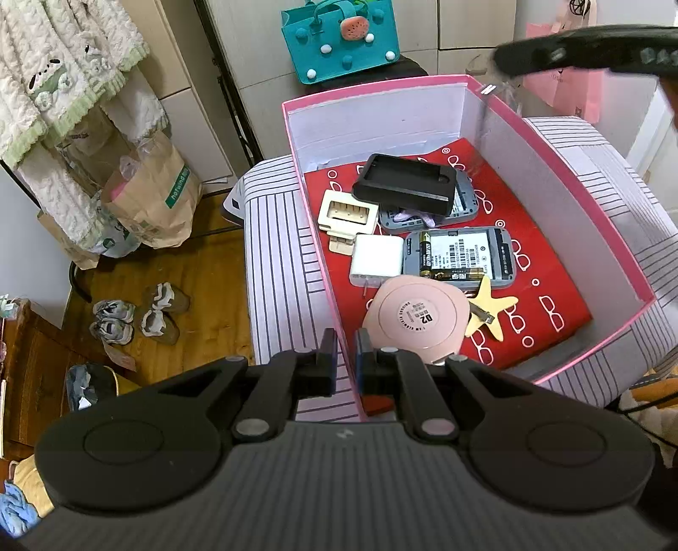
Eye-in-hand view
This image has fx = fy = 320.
sensor-to-paper bag seen at (x=156, y=195) distance (meters) = 0.875
camera-to-yellow star clip seen at (x=491, y=311) distance (meters) = 0.222
distant one of the round pink case seen at (x=415, y=316), the black tray seen at (x=404, y=184) = black tray
the white charger seen at (x=375, y=261) depth (meters) = 0.260
lens-to-open pink box seen at (x=568, y=169) distance (meters) = 0.193
